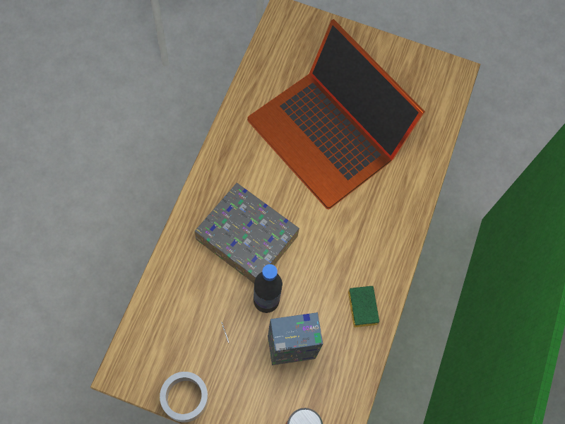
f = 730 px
> Measure the box near (x=294, y=338) to the sponge near (x=363, y=306), straight line.
[1] 0.24 m [2] 0.16 m
[1] 0.24 m
> The box near (x=294, y=338) and the laptop near (x=338, y=119): which is further from the camera?
[1] the laptop [2] the box
[1] the laptop
> Tell me how far it is between the point at (x=325, y=125) and the laptop near (x=338, y=119).
[1] 0.06 m [2] 0.14 m [3] 0.09 m [4] 0.04 m
[4] 0.04 m
> If I'm looking through this camera, how far away is the sponge near (x=363, y=306)?
[1] 0.88 m [2] 1.66 m
[2] 1.66 m
